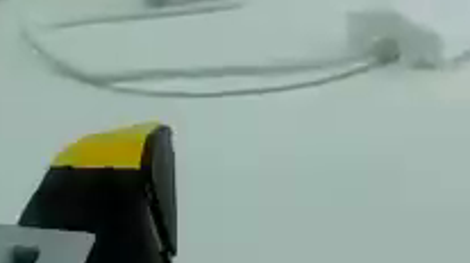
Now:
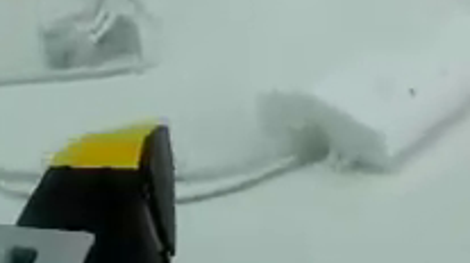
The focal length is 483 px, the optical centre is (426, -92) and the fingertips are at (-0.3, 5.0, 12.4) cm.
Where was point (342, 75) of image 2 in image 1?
out of view
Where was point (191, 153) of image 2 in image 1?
[291, 52]
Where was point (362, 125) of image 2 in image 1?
[427, 34]
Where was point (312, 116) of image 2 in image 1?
[388, 31]
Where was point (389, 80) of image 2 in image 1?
[447, 6]
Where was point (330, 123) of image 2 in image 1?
[401, 36]
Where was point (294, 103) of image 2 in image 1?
[376, 18]
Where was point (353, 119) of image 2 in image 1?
[420, 29]
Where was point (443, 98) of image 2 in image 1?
out of view
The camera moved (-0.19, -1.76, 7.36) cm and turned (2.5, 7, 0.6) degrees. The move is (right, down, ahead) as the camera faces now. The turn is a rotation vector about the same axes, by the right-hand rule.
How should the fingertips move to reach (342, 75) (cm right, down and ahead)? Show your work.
Match in image 1: out of view, so can't triangulate
Depth by eye ~ 28.0 cm
Right of the camera ~ -5.2 cm
Down from the camera ~ 10.3 cm
From the fingertips = (right, down, depth) - fingertips = (-5.2, 10.3, 28.0) - (-0.3, 5.0, 12.4) = (-4.9, 5.3, 15.6) cm
Between the fingers? no
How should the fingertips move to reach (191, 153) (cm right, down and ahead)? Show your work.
Match in image 1: (291, 52)
Lens distortion: too large to triangulate
Depth by eye ~ 22.1 cm
Right of the camera ~ -13.1 cm
Down from the camera ~ 13.7 cm
From the fingertips = (right, down, depth) - fingertips = (-13.1, 13.7, 22.1) - (-0.3, 5.0, 12.4) = (-12.8, 8.7, 9.7) cm
Between the fingers? no
